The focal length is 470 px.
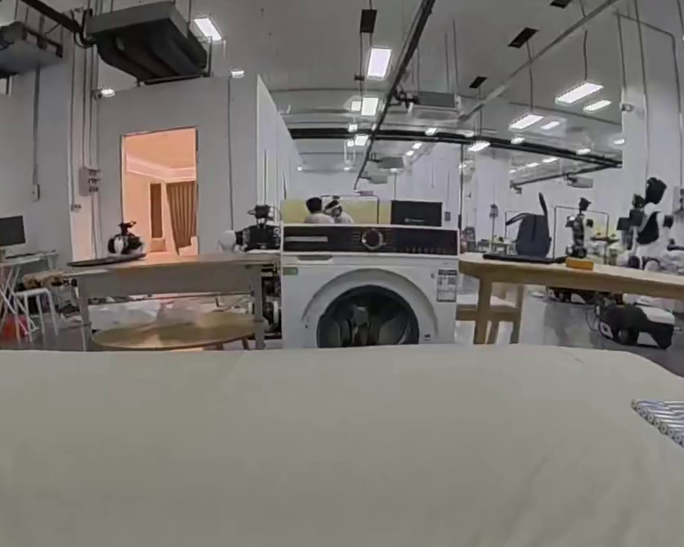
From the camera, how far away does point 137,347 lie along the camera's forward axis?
1.651 metres

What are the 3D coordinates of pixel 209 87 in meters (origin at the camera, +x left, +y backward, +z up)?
(1.780, -6.272, 2.705)

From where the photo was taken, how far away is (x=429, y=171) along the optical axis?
26.928 ft

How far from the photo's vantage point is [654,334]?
3692mm

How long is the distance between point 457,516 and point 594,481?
0.624 feet

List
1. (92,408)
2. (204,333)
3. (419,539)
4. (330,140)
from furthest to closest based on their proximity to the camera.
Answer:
(330,140), (204,333), (92,408), (419,539)

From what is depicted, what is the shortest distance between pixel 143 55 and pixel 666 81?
690.3 centimetres

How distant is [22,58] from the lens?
15.812 ft

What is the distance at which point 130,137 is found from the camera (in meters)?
6.372

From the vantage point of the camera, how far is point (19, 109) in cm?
536.9

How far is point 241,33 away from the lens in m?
8.430

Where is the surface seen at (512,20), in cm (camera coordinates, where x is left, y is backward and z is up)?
(-324.9, -817.0, 510.5)

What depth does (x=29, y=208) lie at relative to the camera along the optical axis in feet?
18.079

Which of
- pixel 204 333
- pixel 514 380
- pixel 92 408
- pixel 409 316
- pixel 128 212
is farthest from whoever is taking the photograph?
pixel 128 212

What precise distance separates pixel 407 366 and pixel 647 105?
6.894 meters

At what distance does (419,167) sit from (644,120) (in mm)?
3849

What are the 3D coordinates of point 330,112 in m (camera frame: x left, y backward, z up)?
(0.176, -8.627, 3.045)

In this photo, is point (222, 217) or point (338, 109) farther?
point (338, 109)

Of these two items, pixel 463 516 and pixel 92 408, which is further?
pixel 92 408

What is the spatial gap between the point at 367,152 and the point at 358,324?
275.03 inches

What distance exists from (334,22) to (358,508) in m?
9.516

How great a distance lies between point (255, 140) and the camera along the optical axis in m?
6.391
